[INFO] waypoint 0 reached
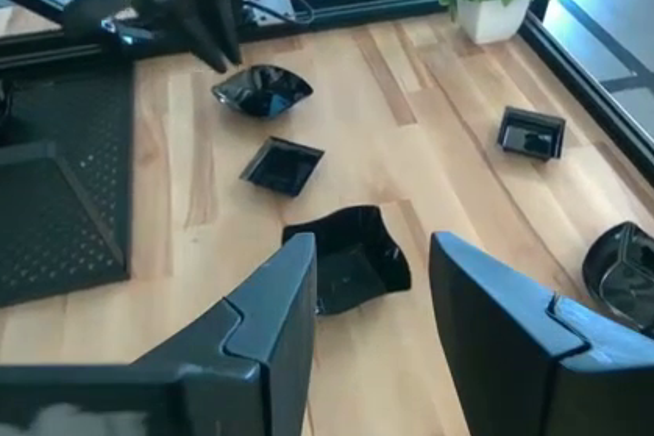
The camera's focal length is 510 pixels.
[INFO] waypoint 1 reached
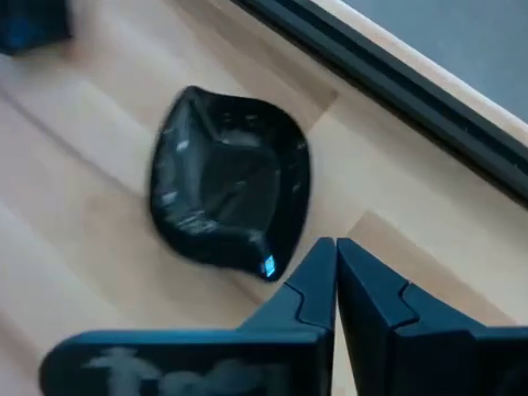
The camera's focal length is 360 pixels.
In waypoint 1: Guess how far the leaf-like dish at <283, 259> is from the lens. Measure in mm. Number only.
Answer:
173
